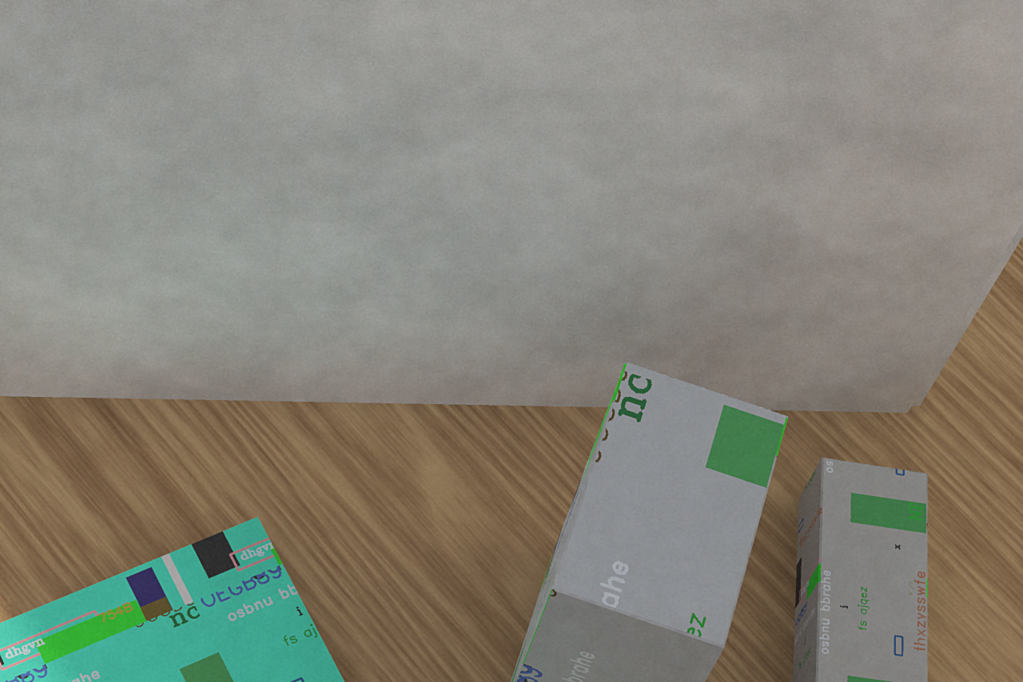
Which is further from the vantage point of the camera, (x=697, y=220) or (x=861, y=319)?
(x=861, y=319)

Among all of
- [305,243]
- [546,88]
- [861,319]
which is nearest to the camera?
[546,88]

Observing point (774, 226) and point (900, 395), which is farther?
point (900, 395)

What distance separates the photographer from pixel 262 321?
1009 mm

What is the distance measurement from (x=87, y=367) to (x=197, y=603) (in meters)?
0.11

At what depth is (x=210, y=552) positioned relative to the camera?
1.01m

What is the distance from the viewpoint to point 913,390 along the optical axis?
1095 mm

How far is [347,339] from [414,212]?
10.1 cm

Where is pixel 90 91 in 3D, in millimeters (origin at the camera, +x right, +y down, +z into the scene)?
(-148, -88, 863)

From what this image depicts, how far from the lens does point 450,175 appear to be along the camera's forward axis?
3.025ft

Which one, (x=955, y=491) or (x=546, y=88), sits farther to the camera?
(x=955, y=491)

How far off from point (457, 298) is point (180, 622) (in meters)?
0.17

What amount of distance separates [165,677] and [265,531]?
86mm

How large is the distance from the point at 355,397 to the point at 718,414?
0.23 metres

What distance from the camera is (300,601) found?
39.59 inches

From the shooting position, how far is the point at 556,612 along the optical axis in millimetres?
865

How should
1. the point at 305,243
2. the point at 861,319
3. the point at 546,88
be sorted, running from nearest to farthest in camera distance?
the point at 546,88
the point at 305,243
the point at 861,319

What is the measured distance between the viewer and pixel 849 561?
1.02 metres

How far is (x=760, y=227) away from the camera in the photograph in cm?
96.8

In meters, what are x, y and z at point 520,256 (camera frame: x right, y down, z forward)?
(0.004, -0.034, 0.976)

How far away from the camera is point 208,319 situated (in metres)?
1.00

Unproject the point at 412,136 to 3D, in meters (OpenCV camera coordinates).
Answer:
(-0.036, -0.075, 0.899)

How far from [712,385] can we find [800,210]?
0.14m
